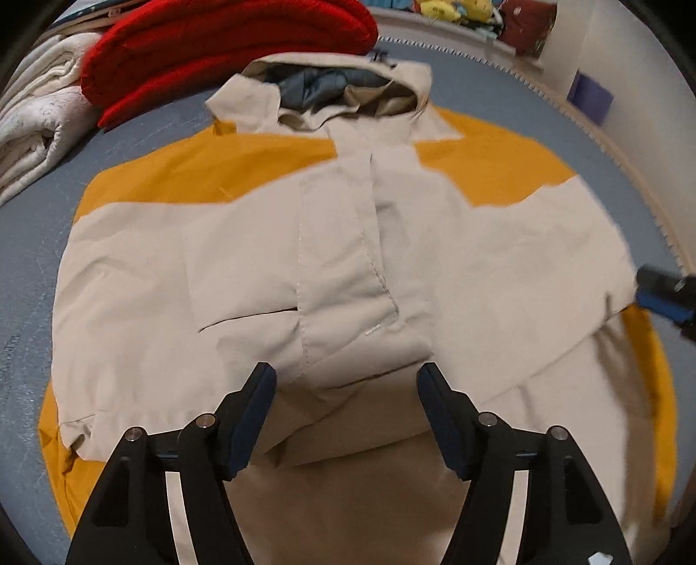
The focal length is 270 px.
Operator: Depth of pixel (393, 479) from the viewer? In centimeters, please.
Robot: 10.9cm
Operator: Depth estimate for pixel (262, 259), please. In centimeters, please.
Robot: 13.6cm
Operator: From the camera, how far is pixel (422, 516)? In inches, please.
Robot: 3.9in
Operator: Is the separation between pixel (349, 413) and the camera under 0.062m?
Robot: No
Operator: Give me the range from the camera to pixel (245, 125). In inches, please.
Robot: 7.6in
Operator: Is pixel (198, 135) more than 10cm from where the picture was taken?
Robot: Yes
